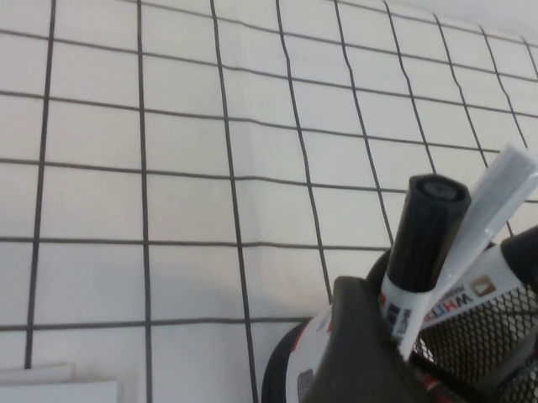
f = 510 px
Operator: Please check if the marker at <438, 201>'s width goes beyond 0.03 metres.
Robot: Nope
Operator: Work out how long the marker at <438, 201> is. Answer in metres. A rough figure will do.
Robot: I'd put the marker at <438, 201> at 0.05 metres.
